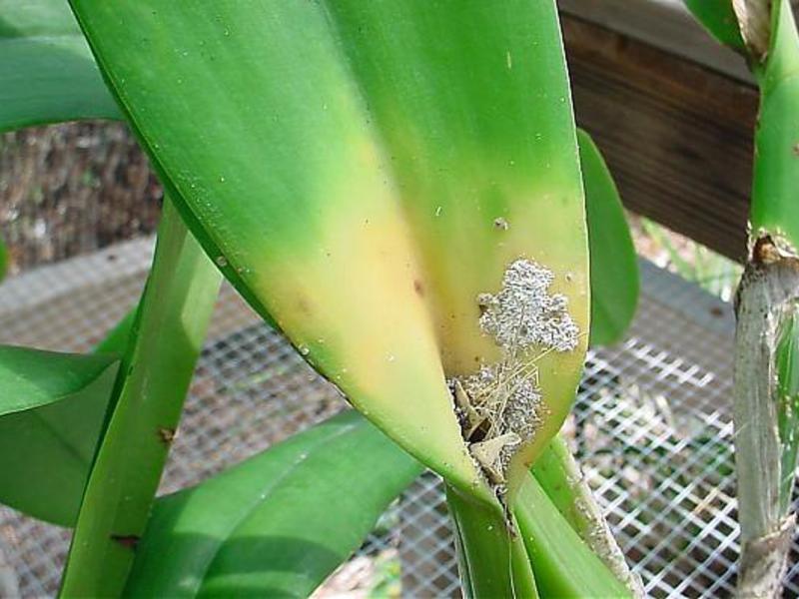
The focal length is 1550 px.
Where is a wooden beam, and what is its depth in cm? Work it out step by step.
Location: (667, 130)
Edges: (567, 2), (745, 252)
Apparent span = sqrt((745 - 567)^2 + (252 - 2)^2) = 307 px
True span ≈ 15.0 cm
Distance from the camera = focal length * true span / apparent span = 1550 * 15.0 / 307 = 75.7 cm
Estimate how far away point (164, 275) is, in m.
0.514
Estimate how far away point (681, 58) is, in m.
0.726
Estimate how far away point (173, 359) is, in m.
0.539
